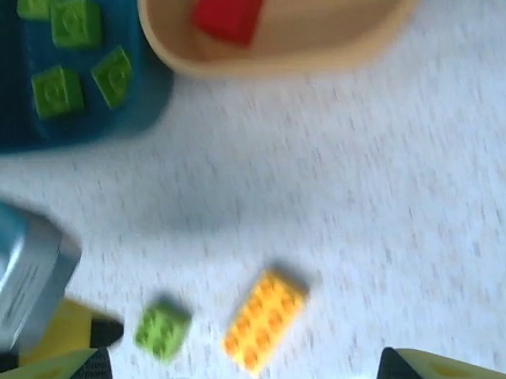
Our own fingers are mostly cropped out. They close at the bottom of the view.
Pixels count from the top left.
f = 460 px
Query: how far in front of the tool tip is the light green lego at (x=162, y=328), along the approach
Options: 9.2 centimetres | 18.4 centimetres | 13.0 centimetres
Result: 18.4 centimetres
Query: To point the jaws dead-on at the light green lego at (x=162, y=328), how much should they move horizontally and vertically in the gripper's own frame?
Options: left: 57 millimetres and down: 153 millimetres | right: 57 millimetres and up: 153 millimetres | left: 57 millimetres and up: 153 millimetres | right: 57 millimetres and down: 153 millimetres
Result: left: 57 millimetres and down: 153 millimetres
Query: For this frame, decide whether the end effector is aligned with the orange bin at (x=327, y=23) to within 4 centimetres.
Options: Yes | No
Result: No
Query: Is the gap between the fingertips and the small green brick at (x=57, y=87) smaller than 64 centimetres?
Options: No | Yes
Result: Yes
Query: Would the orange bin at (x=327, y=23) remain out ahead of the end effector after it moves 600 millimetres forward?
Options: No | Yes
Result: No
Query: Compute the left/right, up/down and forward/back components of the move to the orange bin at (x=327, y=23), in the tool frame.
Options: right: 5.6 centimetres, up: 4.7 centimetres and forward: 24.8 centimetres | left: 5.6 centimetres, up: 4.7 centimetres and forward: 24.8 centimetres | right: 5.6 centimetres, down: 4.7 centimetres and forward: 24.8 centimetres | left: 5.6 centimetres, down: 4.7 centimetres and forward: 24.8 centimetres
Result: right: 5.6 centimetres, up: 4.7 centimetres and forward: 24.8 centimetres
